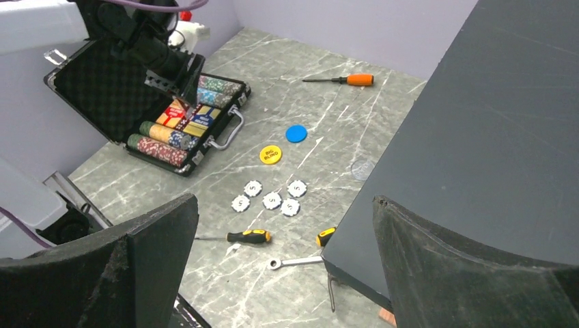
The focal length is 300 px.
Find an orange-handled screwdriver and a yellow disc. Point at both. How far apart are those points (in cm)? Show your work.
Orange-handled screwdriver: at (362, 80), depth ≈ 73.7 cm
Yellow disc: at (270, 154), depth ≈ 67.9 cm
Difference in the image plane ≈ 29.1 cm
Depth difference = 73.7 - 67.9 = 5.8 cm
Total distance = √(difference in the image plane² + depth difference²) = √(29.1² + 5.8²) = 29.7 cm
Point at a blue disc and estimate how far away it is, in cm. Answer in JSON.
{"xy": [296, 133], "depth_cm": 69.8}
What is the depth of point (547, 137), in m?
0.240
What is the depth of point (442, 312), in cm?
7.7
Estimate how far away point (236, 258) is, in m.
0.557
